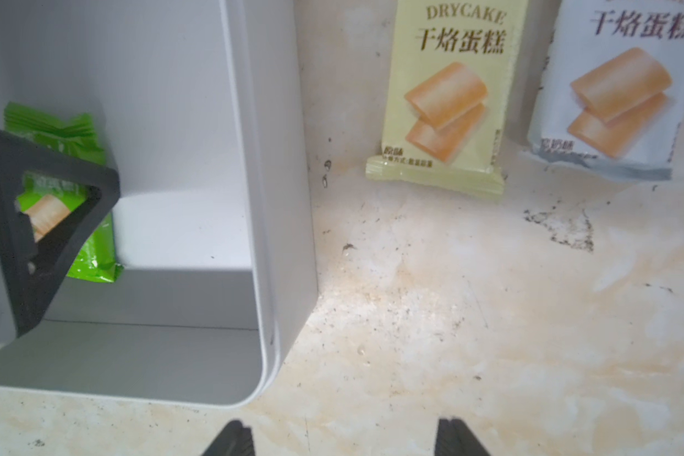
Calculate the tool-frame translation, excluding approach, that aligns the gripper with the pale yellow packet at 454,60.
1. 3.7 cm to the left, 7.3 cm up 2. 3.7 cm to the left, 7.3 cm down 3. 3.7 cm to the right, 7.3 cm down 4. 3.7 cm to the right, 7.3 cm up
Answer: 4.
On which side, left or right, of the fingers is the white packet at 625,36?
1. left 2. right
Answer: 2.
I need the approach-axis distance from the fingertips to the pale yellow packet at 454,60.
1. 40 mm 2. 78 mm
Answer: 2.
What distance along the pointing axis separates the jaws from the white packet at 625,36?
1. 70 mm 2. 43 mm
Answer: 1.
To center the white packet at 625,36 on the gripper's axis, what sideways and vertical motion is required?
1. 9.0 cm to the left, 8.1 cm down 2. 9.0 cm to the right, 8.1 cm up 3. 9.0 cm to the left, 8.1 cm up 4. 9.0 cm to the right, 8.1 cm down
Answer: 2.
